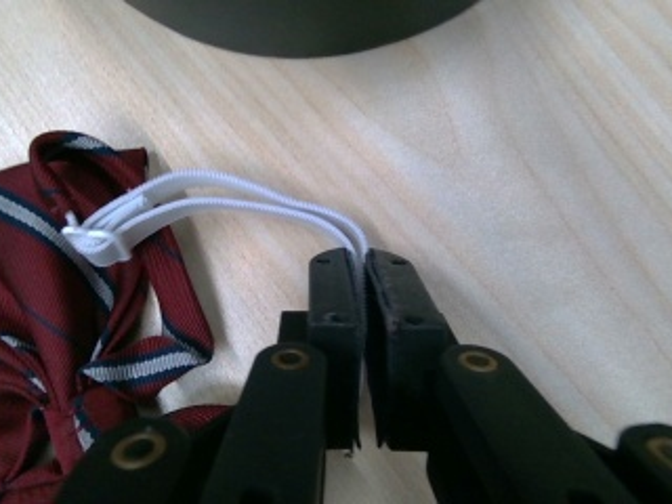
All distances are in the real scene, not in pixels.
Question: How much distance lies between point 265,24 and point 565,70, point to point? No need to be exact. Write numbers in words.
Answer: Three inches.

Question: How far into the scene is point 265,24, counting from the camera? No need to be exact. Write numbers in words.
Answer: Four inches.

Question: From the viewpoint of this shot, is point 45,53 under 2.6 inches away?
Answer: No.

